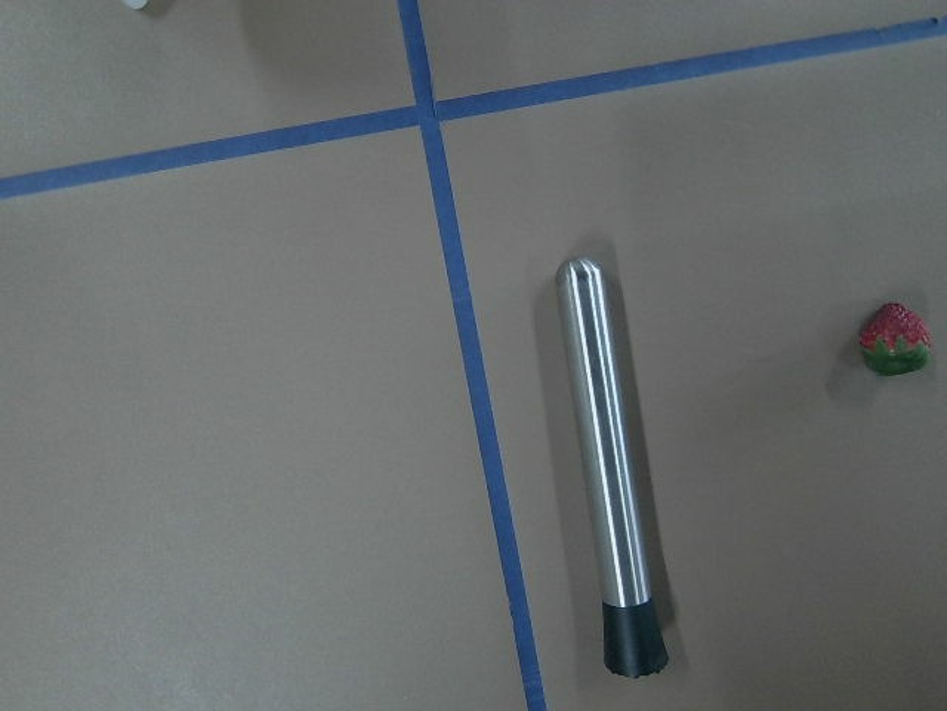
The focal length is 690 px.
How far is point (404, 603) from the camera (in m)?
0.359
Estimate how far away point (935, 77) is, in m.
0.351
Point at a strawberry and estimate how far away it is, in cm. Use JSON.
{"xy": [895, 336], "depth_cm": 33.7}
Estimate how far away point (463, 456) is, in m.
0.355
